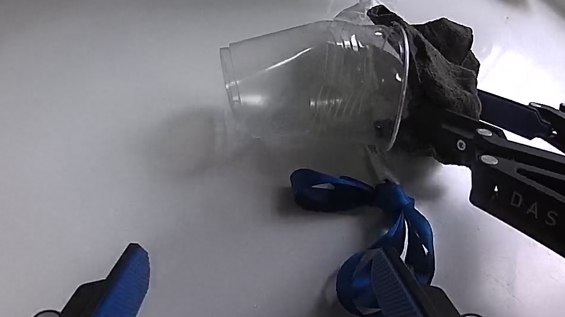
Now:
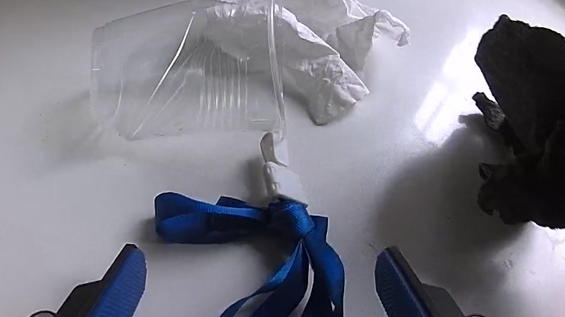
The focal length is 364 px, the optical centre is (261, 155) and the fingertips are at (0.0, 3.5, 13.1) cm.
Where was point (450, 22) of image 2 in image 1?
[488, 46]
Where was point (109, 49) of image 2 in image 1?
[244, 63]
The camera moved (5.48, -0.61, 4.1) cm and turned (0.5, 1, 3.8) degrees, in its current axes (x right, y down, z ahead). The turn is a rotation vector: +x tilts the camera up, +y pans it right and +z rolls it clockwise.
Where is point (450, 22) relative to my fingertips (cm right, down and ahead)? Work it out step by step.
Same point in image 1: (488, 46)
Lens distortion: too large to triangulate
Depth ≈ 27.1 cm
Right of the camera ≈ 16.6 cm
Down from the camera ≈ -11.6 cm
Offset = (right, down, depth) − fingertips = (16.6, -11.6, 27.1) − (0.0, 3.5, 13.1) = (16.6, -15.1, 14.0) cm
Is that point where the fingertips would close? no
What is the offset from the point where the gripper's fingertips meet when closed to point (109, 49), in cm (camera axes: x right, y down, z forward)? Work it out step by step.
Same point in image 1: (244, 63)
Lens distortion: too large to triangulate
Depth ≈ 15.3 cm
Right of the camera ≈ -7.1 cm
Down from the camera ≈ -4.9 cm
Offset = (right, down, depth) − fingertips = (-7.1, -4.9, 15.3) − (0.0, 3.5, 13.1) = (-7.1, -8.4, 2.2) cm
Is that point where the fingertips would close? no
